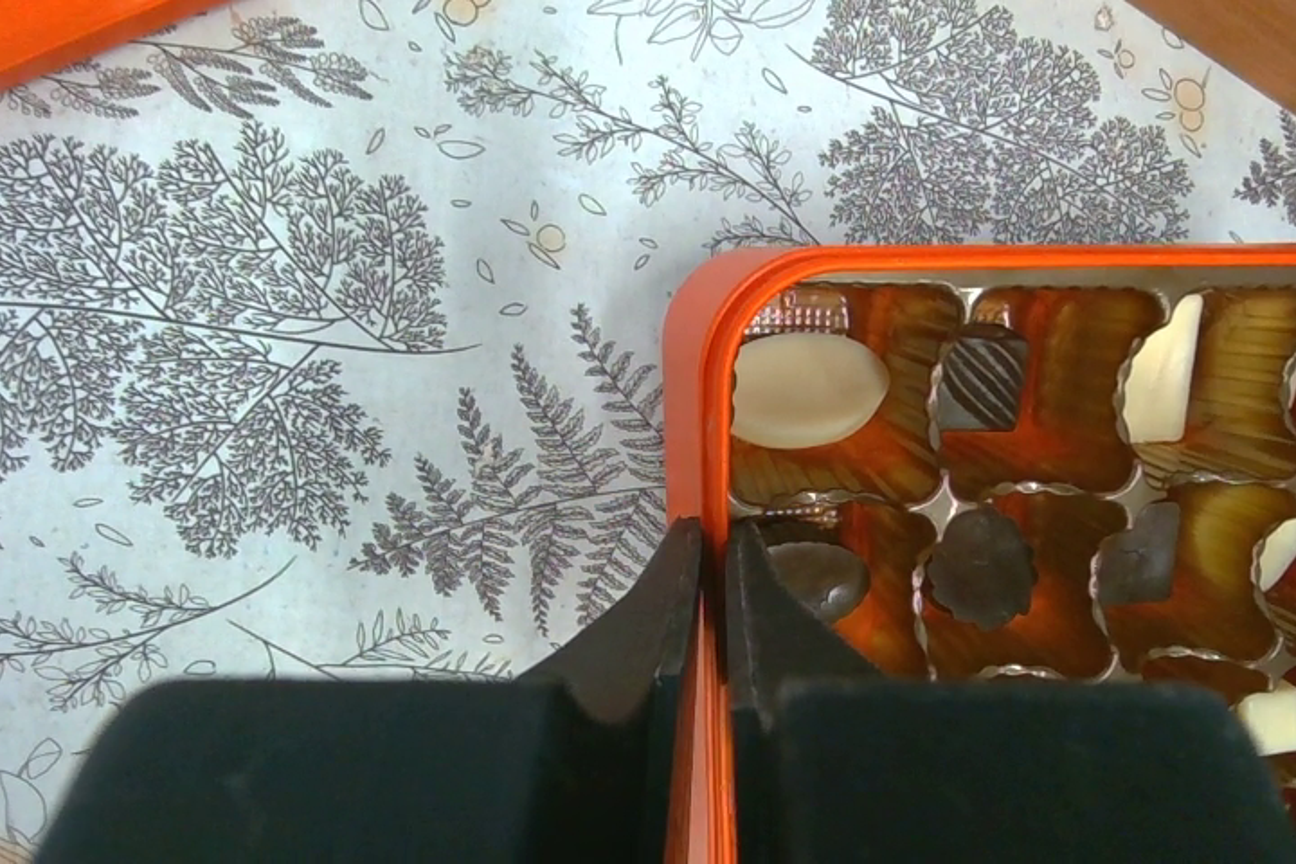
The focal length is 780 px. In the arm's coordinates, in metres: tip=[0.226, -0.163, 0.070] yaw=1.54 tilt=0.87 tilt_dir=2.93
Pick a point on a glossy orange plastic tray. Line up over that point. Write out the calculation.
Glossy orange plastic tray: pixel (695, 398)
Going straight down, the gripper lands at: (670, 503)
Error right in the image ≈ -0.007 m, ignoring height (the point only appears right of the landing spot because of the viewpoint)
Error up in the image ≈ 0.026 m
Image right, in the arm's axes = (cos(yaw), sin(yaw)) = (cos(1.54), sin(1.54)) = (0.031, 1.000)
Image up, in the arm's axes = (-sin(yaw), cos(yaw)) = (-1.000, 0.031)
Move = error right * image right + error up * image up = -0.007 * (0.031, 1.000) + 0.026 * (-1.000, 0.031) = (-0.026, -0.006) m
Goal = tip + move = (0.226, -0.163) + (-0.026, -0.006) = (0.200, -0.169) m
Distance to move = sqrt((-0.026)^2 + (-0.006)^2) = 0.027 m
Lined up already (within 0.02 m)? 0.027 >= 0.02, so no
